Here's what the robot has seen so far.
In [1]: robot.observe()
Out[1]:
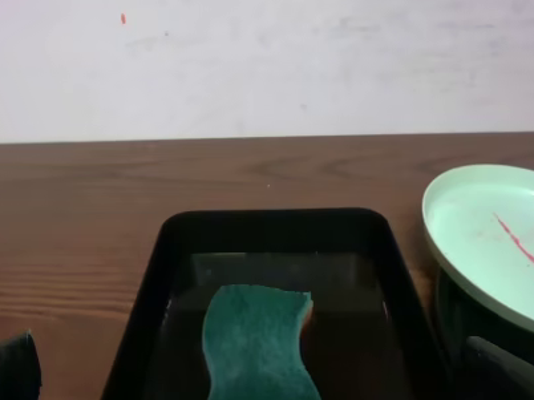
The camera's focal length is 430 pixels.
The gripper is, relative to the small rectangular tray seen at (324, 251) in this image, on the left.
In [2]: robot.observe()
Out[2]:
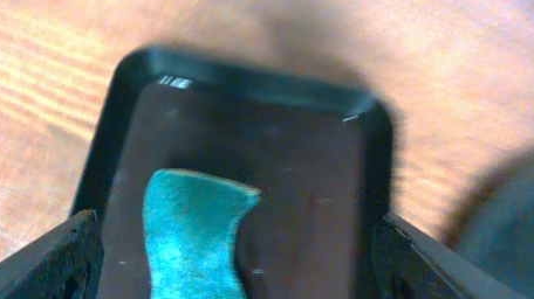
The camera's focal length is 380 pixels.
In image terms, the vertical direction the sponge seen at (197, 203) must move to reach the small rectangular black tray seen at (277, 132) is up.
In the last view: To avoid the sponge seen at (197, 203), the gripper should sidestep right.
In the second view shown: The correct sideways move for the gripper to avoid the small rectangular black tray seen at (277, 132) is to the left.
